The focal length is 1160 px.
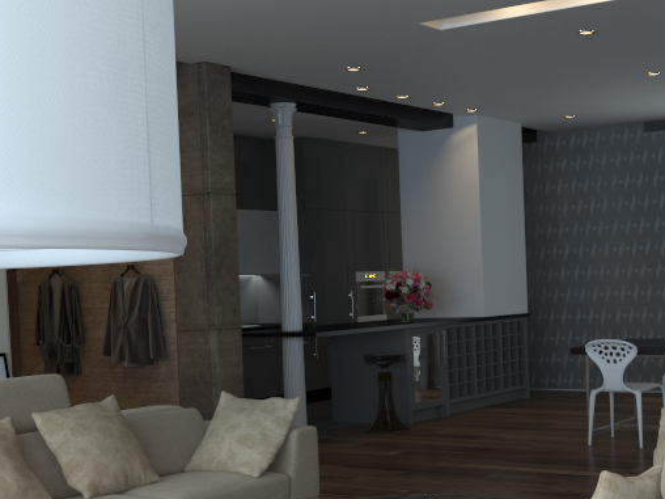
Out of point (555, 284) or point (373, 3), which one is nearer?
point (373, 3)

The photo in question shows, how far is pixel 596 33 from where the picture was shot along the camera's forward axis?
798cm

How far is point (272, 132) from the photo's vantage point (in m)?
12.9

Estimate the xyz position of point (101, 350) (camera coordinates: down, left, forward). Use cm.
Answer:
(82, 186, 965)

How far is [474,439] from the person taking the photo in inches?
374

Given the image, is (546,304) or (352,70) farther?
(546,304)

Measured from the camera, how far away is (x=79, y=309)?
9804mm

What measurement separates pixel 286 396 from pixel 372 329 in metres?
0.95

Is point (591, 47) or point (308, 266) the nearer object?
point (591, 47)

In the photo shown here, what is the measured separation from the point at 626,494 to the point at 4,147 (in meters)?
2.66

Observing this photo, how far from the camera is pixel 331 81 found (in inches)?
383

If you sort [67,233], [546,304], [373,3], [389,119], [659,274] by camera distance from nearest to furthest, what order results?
1. [67,233]
2. [373,3]
3. [389,119]
4. [659,274]
5. [546,304]

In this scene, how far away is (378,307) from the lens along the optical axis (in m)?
14.2

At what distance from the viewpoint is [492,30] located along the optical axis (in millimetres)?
7852

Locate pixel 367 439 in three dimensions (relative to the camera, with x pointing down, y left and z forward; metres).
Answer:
(1.61, -0.29, 9.83)

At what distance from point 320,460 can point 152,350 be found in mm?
1544

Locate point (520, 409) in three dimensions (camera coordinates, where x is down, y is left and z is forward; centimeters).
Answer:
(160, -188, 1149)

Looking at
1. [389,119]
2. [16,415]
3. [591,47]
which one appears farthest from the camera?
[389,119]

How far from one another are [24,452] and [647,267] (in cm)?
867

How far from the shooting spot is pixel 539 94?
10.6 meters

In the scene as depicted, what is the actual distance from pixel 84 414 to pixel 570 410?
6605 mm

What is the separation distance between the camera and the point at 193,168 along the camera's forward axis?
8.85 metres

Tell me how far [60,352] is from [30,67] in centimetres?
931
